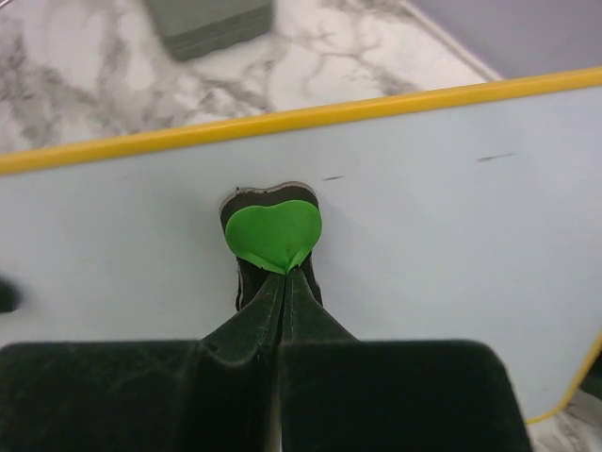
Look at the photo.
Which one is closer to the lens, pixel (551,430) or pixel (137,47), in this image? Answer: Pixel (551,430)
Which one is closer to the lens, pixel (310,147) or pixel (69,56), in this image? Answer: Pixel (310,147)
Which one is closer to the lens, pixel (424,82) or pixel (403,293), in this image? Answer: Pixel (403,293)
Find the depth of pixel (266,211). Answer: 13.2 centimeters
